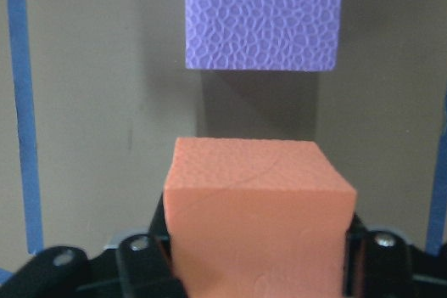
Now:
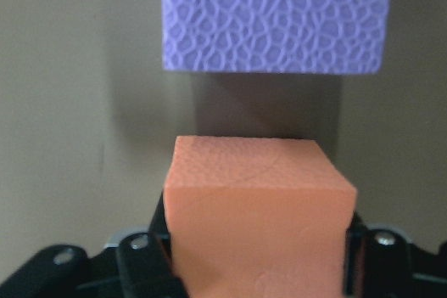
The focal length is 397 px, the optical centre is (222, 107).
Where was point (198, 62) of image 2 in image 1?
[210, 63]
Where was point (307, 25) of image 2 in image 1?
[284, 38]
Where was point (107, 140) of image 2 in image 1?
[135, 125]
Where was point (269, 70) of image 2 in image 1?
[258, 68]
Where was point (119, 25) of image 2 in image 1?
[145, 34]
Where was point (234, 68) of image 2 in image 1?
[234, 67]
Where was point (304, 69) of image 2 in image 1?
[282, 68]
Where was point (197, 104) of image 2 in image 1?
[206, 96]
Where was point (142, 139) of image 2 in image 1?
[163, 124]
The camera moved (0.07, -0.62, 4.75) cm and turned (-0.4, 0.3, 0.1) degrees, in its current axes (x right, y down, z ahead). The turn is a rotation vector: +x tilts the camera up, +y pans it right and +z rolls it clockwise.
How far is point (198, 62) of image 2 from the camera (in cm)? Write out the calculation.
Match in image 1: (210, 63)
Lens distortion: small
With the camera's turn undone = (210, 63) rotated by (0.4, -0.3, -0.1) degrees = (208, 60)
Parallax in x = 208 - 198 = 10 px
Pixels from centre = 208 - 222 = -14 px
Depth = (focal length · move right - pixels from centre · move ahead) / parallax = (397 · 0.07 - (-14) · 4.75) / 10 = (27.79 - (-66.5)) / 10 = 94.29 / 10 = 9.4 cm
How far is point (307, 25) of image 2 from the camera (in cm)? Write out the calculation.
Match in image 1: (284, 38)
Lens distortion: small
With the camera's turn undone = (284, 38) rotated by (0.4, -0.3, -0.1) degrees = (282, 35)
Parallax in x = 282 - 307 = -25 px
Pixels from centre = 282 - 222 = 60 px
Depth = (focal length · move right - pixels from centre · move ahead) / parallax = (397 · 0.07 - 60 · 4.75) / (-25) = (27.79 - 285) / (-25) = -257.21 / (-25) = 10.3 cm
